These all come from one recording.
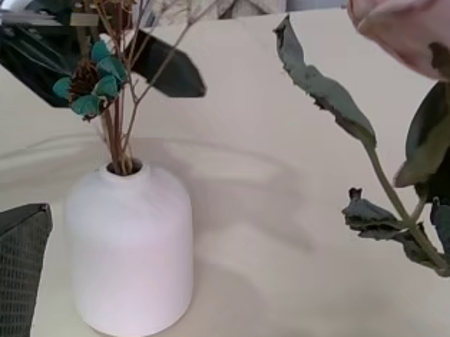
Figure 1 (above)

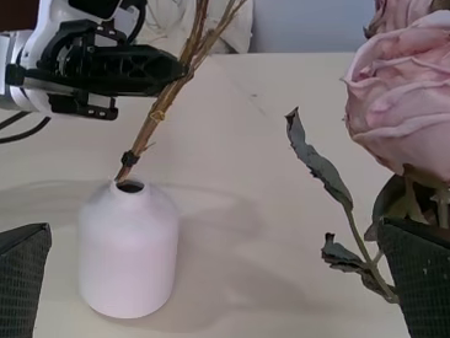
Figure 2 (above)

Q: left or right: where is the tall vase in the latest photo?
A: left
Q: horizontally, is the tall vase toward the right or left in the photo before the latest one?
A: left
